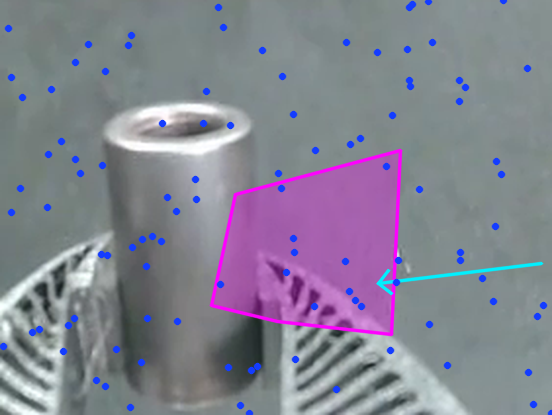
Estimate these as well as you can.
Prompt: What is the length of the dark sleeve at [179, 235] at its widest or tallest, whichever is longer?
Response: The longest measurement of the dark sleeve at [179, 235] is around 4 cm.

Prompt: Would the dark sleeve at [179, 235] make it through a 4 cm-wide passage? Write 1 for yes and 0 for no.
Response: 1

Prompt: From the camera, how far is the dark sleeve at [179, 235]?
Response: The scene depth at the dark sleeve at [179, 235] is 11 cm.

